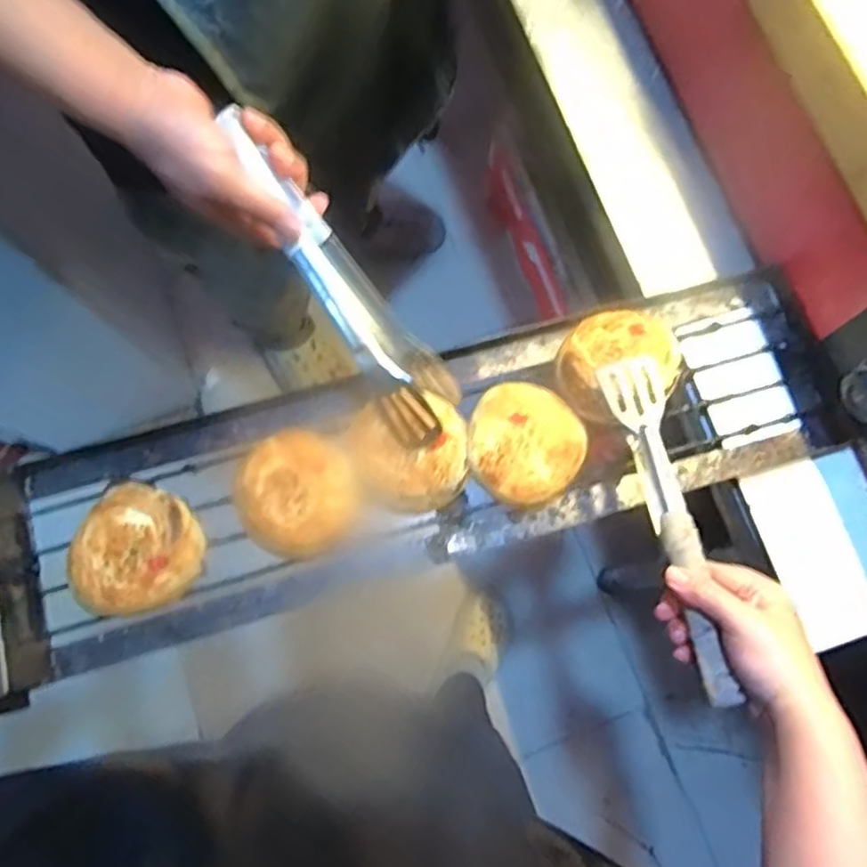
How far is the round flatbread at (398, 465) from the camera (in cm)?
53.7
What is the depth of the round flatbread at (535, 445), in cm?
55.4
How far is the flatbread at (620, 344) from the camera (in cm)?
55.5
